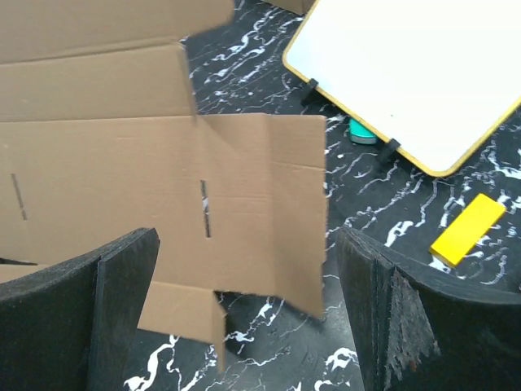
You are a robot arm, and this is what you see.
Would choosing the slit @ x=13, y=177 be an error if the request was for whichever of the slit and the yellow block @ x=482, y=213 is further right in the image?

Yes.

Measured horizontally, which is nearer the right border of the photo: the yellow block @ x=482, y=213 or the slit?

The yellow block.

